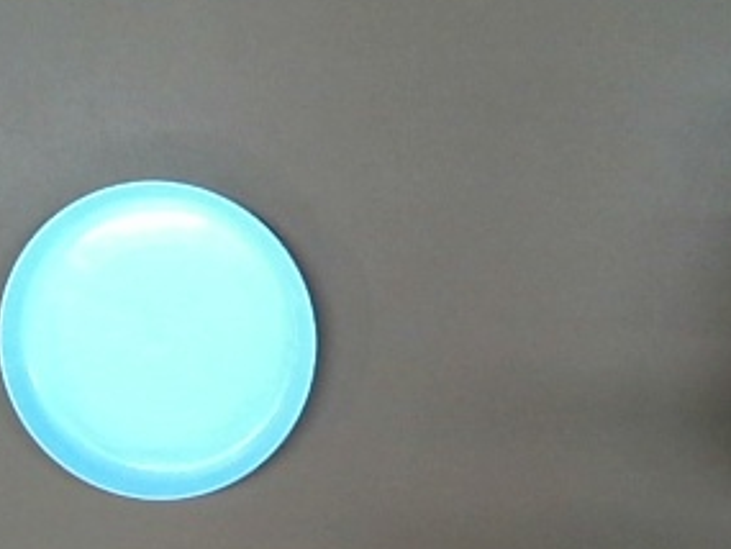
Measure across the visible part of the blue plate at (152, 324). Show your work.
Actual size ≈ 18.4 cm
Edges: (156, 183), (156, 498)
Apparent size = 498 − 183 = 315 px
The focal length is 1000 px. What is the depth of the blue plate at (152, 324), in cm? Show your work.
Distance = focal length × actual size / apparent size = 1000 × 18.4 / 315 = 58.4 cm
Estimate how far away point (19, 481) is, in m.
0.610
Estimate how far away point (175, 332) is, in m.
0.590
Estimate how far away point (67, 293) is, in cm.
58.7
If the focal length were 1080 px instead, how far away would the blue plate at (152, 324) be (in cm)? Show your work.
Distance = focal length × actual size / apparent size = 1080 × 18.4 / 315 = 63.1 cm
